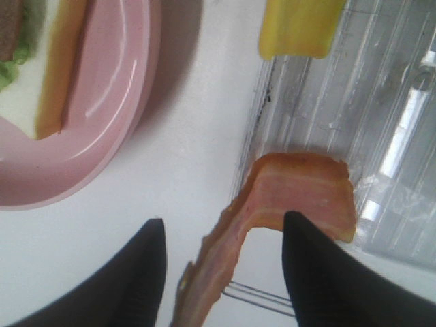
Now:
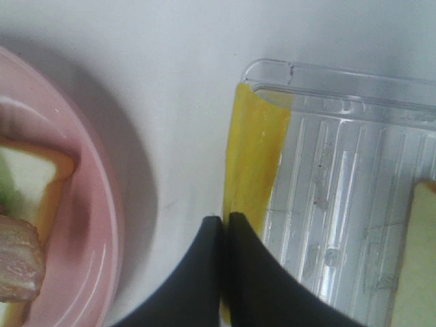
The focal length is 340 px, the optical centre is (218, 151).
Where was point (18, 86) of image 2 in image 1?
out of view
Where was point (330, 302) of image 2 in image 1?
[408, 135]
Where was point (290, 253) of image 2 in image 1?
[368, 69]
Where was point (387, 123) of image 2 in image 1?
out of view
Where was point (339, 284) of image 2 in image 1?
[426, 114]
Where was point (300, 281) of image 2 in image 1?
[374, 104]
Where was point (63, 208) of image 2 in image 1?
out of view
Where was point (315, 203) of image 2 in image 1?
out of view
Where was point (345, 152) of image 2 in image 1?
out of view
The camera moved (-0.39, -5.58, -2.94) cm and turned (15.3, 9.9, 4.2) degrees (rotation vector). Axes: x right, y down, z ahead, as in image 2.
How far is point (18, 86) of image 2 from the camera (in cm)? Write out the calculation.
In image 1: out of view, so can't triangulate
Depth by eye ~ 18.4 cm
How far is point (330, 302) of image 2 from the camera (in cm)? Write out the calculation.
In image 1: (408, 135)
Lens distortion: small
With the camera's turn undone = (408, 135) rotated by (-15.3, -9.9, -4.2) degrees = (341, 214)
Parallax in y = 214 - 302 = -88 px
Pixels from centre = 214 - 151 = 63 px
Depth = (focal length * move down - pixels from centre * move ahead) / parallax = (340 * (-5.58) - 63 * (-2.94)) / (-88) = (-1897.2 - (-185.22)) / (-88) = -1711.98 / (-88) = 19.5 cm
